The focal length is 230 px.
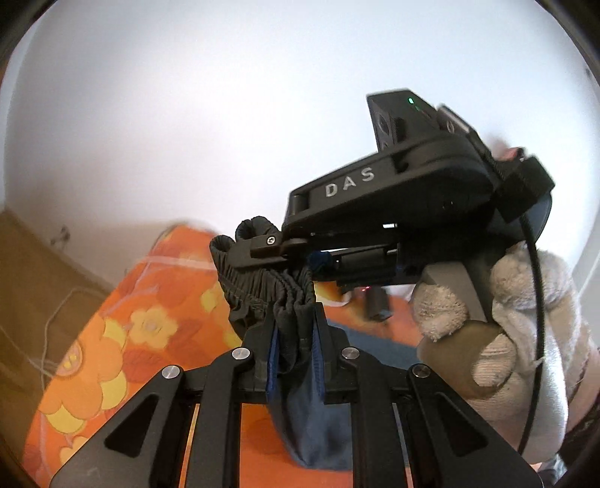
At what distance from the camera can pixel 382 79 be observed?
0.312 m

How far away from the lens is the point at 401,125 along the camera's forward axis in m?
0.101

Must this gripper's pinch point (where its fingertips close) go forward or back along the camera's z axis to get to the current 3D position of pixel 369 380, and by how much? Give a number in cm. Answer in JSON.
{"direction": "back", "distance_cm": 6.8}

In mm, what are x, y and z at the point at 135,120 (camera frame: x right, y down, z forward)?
(-325, -255, 322)

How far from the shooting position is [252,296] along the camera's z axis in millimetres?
116

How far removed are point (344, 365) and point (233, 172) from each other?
38.3cm

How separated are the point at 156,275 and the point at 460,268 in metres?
0.332

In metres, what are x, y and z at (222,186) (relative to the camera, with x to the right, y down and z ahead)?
(-0.137, -0.112, 0.396)

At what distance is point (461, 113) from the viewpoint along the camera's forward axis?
325 mm

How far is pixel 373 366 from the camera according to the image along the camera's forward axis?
0.227 ft

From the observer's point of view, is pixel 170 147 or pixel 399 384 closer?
pixel 399 384

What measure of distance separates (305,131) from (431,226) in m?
0.336

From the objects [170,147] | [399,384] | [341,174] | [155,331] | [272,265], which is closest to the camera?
[399,384]

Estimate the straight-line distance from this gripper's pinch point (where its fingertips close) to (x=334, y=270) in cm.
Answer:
3.1

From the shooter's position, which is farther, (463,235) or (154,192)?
(154,192)

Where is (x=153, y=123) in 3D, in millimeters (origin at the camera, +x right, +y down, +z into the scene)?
(-278, -240, 331)

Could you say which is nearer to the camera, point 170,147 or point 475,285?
point 475,285

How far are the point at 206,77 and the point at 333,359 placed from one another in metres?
0.447

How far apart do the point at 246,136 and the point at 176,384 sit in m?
0.387

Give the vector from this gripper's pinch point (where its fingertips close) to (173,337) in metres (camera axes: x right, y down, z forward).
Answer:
(-0.136, 0.063, 0.081)

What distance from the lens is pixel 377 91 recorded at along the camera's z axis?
324 mm

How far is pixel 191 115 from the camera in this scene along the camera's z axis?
33.3 cm

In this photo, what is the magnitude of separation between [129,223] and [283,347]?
496mm

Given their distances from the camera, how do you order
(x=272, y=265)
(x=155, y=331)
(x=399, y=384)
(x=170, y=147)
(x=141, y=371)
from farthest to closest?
1. (x=170, y=147)
2. (x=155, y=331)
3. (x=141, y=371)
4. (x=272, y=265)
5. (x=399, y=384)

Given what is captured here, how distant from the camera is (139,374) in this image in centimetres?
15.6

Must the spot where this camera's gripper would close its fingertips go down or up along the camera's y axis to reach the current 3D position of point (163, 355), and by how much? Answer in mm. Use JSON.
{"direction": "down", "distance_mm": 76}

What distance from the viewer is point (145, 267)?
27.5 cm
